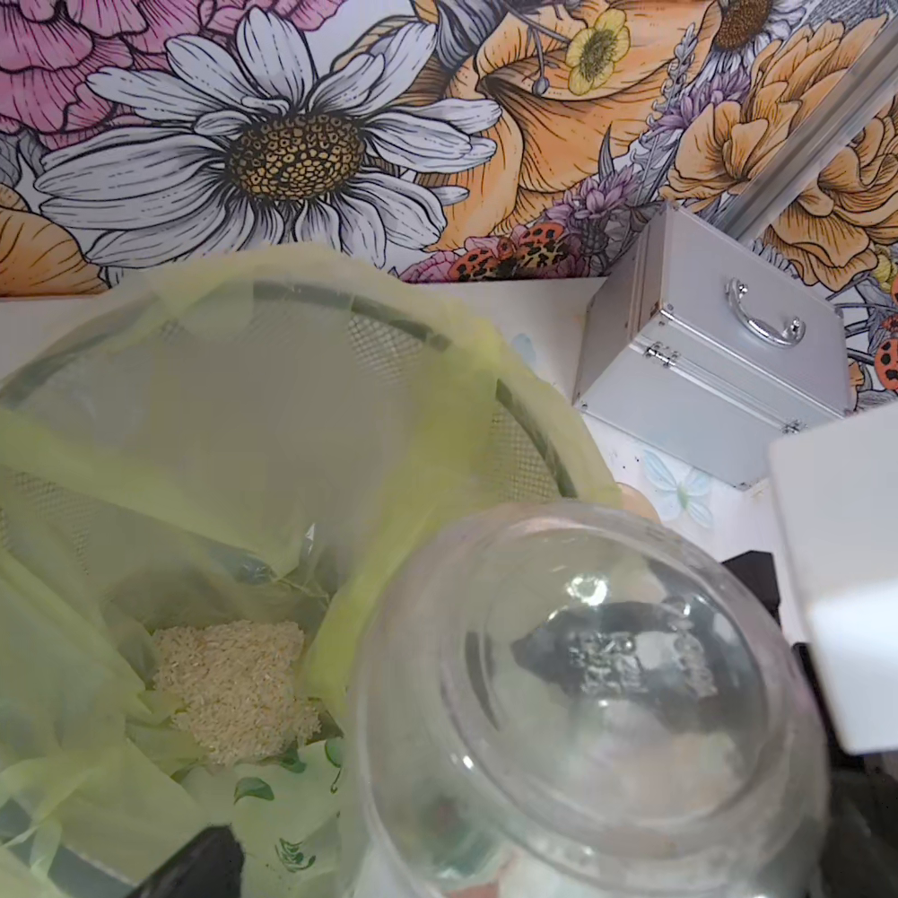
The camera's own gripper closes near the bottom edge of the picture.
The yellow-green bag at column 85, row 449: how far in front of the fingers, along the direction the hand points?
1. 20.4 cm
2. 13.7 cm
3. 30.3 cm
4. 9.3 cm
2.
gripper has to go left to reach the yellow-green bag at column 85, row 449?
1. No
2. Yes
2.
